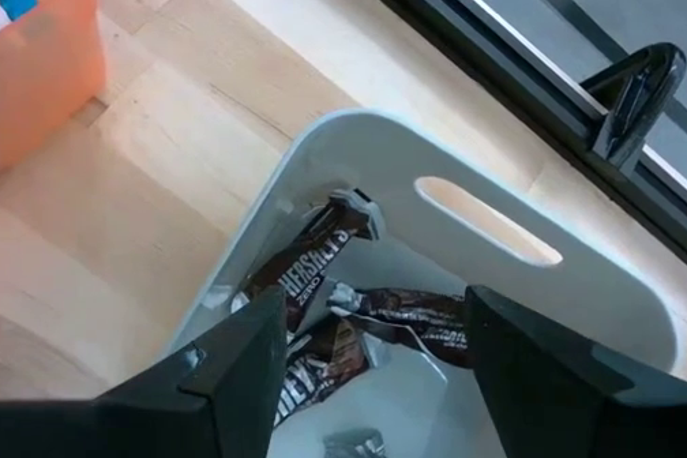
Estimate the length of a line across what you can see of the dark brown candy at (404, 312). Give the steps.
Physical size: about 2.2 cm
Edge pixels: (394, 342), (412, 291)
Apparent size = sqrt((412 - 394)^2 + (342 - 291)^2) = 54 px
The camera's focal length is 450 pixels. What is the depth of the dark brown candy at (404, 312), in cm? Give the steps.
Depth = focal length * physical size / apparent size = 450 * 2.2 / 54 = 18.3 cm
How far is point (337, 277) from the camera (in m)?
0.19
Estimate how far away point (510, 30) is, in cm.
22.0
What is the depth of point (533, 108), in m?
0.22
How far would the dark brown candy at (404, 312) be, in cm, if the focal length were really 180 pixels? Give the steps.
Depth = focal length * physical size / apparent size = 180 * 2.2 / 54 = 7.3 cm
